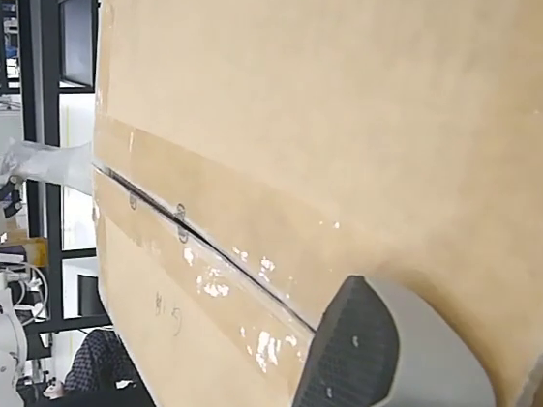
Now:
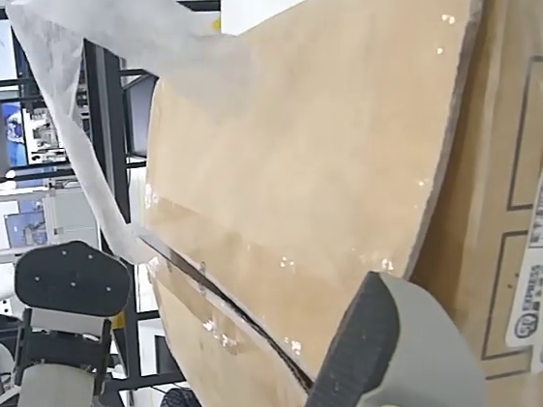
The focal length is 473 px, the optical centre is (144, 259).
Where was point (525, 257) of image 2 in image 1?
out of view
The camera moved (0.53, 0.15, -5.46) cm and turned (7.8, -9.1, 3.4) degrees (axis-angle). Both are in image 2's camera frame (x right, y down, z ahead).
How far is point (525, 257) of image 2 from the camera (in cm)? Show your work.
Match in image 1: out of view, so can't triangulate
Depth ≈ 10.8 cm
